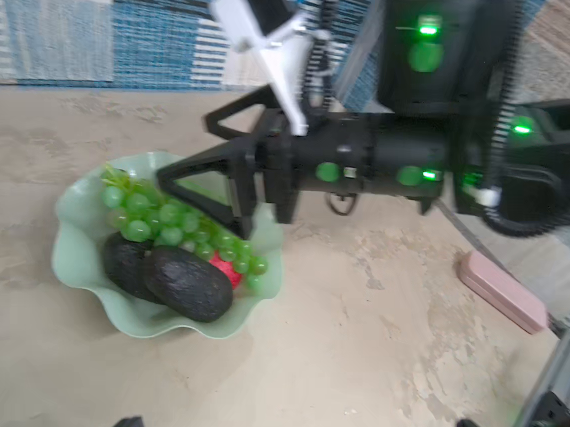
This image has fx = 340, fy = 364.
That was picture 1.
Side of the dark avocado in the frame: left.
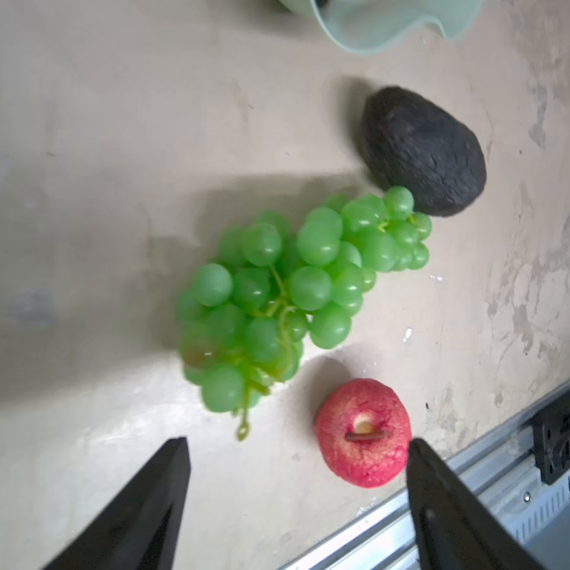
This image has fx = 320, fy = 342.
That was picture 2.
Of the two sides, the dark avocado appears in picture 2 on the right.
